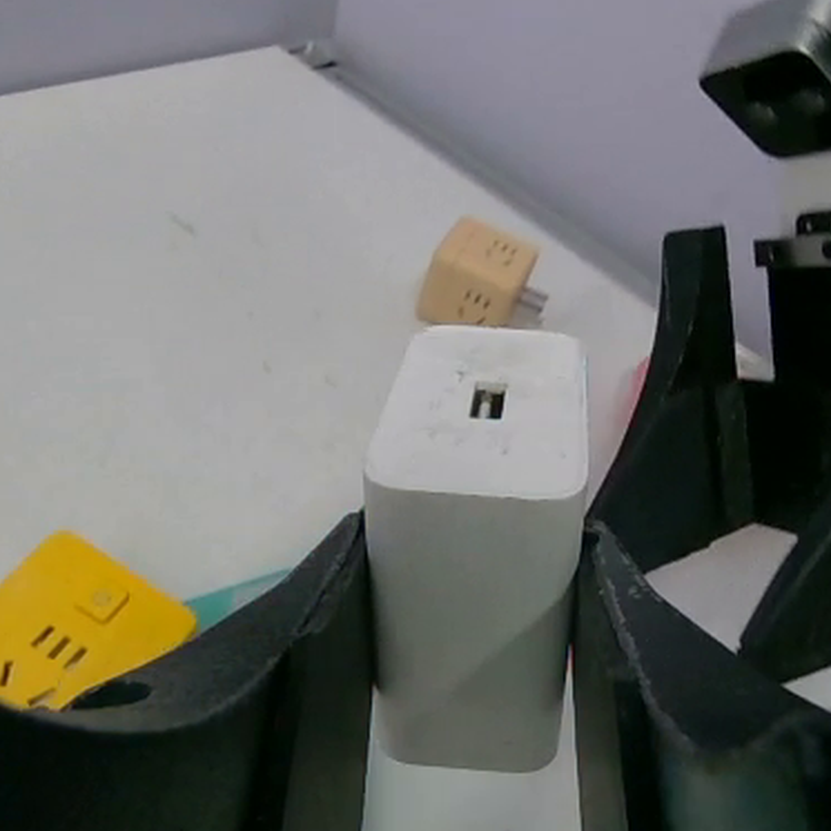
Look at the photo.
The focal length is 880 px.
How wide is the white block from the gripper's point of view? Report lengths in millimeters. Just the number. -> 29
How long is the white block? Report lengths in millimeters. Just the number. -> 73
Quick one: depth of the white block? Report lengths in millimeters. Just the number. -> 122
